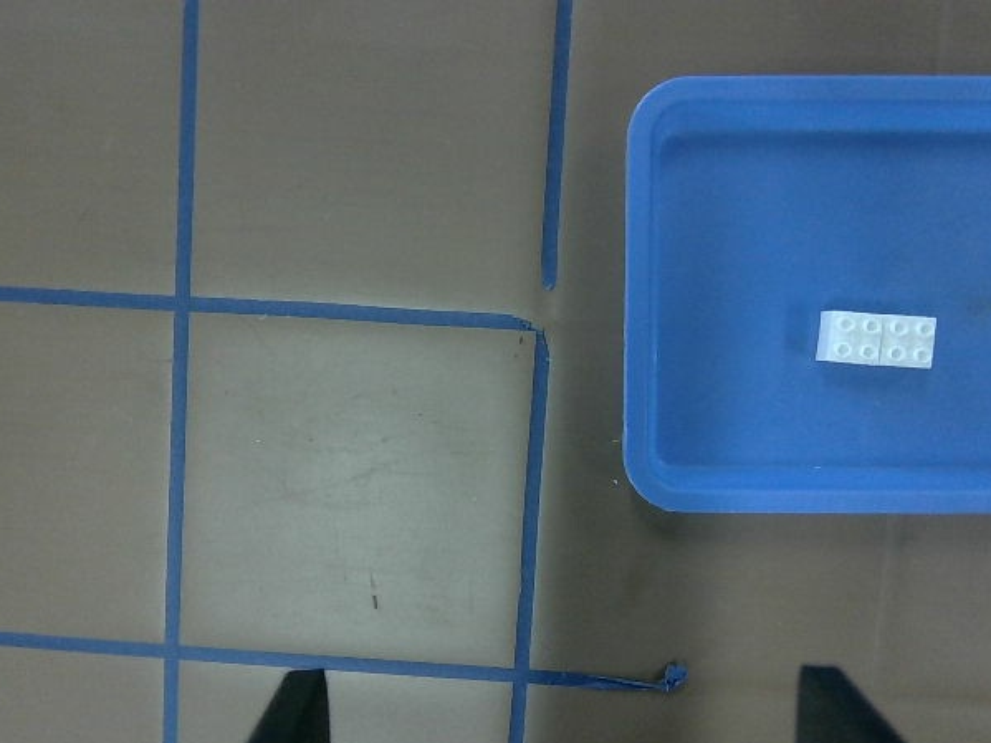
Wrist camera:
**Question:** Along the line the hand is pointing, how far ahead of the fingertips does the blue tray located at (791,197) lie?
**Answer:** about 13.7 in

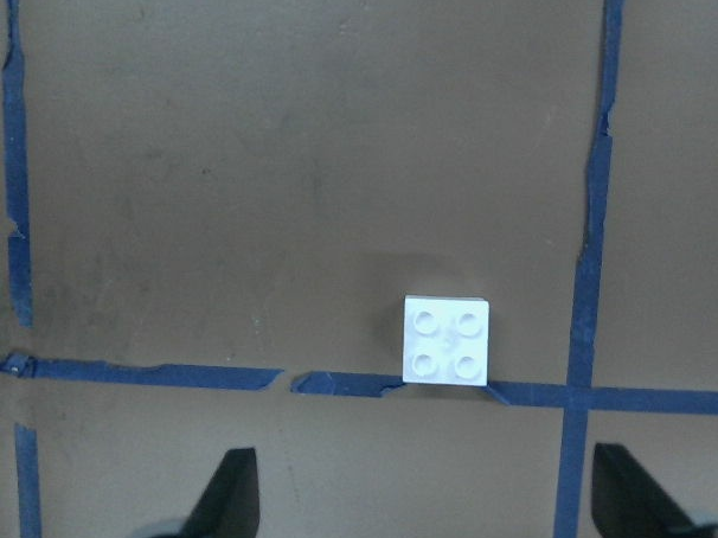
**Question:** Along the line the hand is pointing, how far ahead of the fingertips does the small white four-stud plastic brick lie?
**Answer:** about 1.9 in

